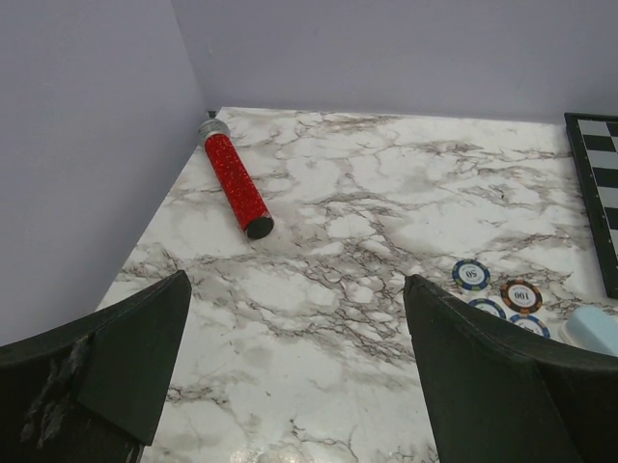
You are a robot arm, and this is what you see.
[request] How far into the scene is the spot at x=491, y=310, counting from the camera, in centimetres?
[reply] ~38.4 cm.
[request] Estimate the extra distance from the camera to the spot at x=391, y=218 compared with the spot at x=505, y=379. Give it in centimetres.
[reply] ~40.4 cm.
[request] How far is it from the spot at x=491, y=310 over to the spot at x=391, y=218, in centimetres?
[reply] ~15.8 cm.
